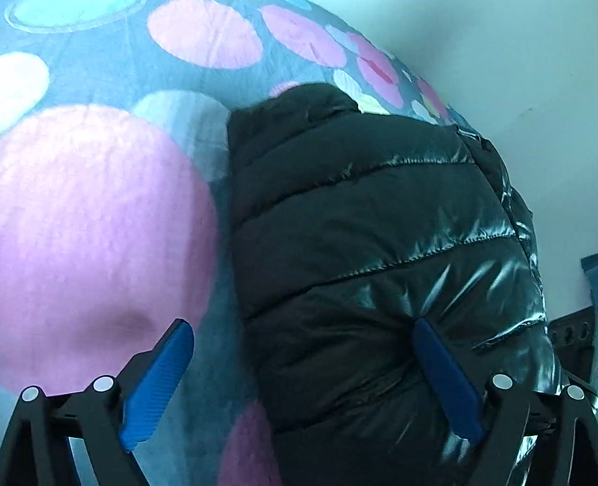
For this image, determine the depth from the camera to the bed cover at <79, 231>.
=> 118 mm from the camera.
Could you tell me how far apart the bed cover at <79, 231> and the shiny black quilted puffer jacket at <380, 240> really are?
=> They're about 144 mm apart.
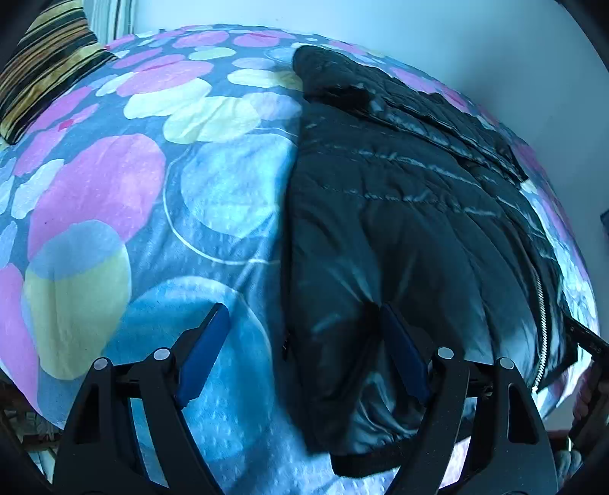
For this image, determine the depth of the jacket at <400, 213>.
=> 146 mm from the camera.
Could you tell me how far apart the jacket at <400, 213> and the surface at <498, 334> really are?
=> They're about 105 mm apart.
